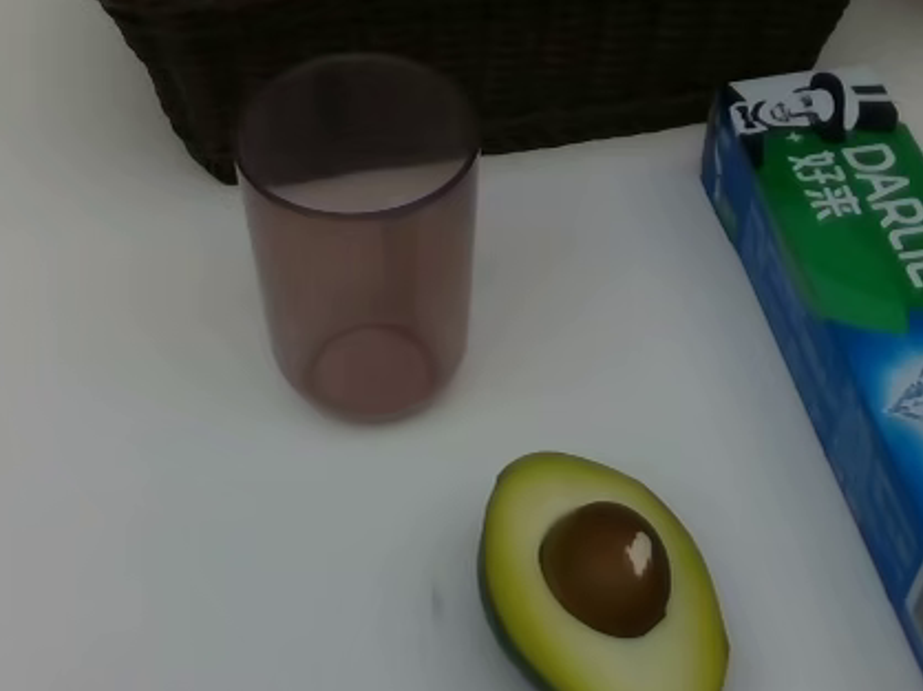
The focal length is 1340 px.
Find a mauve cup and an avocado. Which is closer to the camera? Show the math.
Mauve cup: pixel (361, 144), depth ≈ 38.9 cm
Avocado: pixel (597, 581), depth ≈ 34.7 cm
Comparison: 34.7 < 38.9
Answer: avocado
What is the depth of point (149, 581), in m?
0.393
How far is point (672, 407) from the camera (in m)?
0.431
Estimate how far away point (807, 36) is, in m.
0.482
